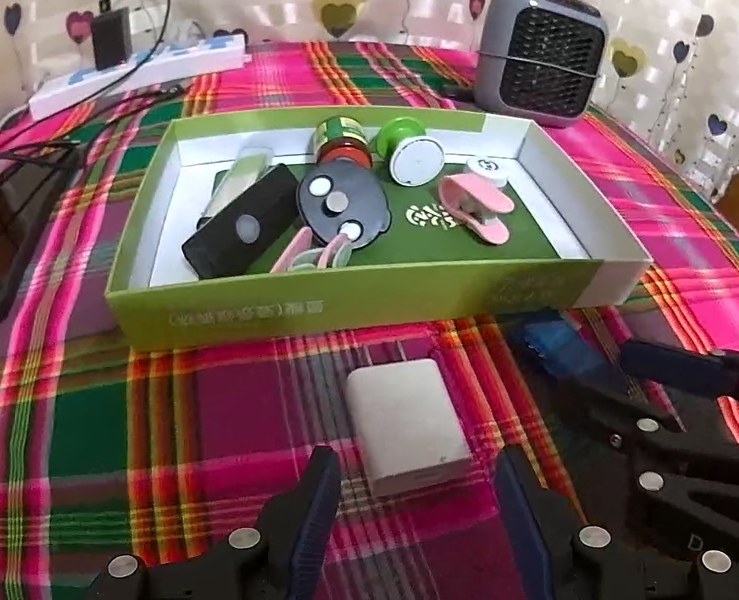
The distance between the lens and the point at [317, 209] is nineteen centimetres.
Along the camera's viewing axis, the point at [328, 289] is fifteen centimetres out.
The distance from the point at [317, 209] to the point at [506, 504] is fifteen centimetres.
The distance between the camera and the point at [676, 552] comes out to seven centimetres.
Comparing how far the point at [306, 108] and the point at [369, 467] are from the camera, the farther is the point at [306, 108].
